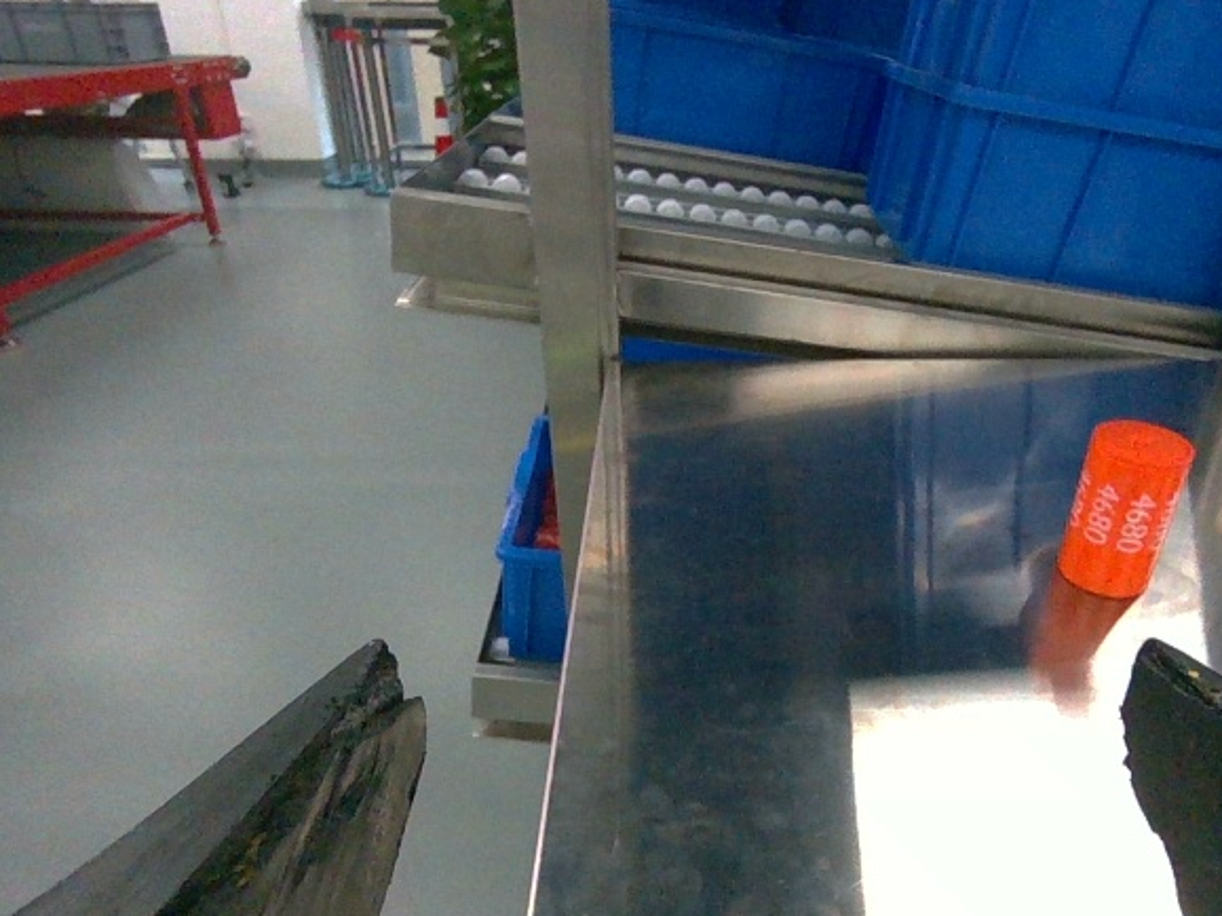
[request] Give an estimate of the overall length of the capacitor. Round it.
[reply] approx. 0.10 metres
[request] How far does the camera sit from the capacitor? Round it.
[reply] approx. 0.43 metres
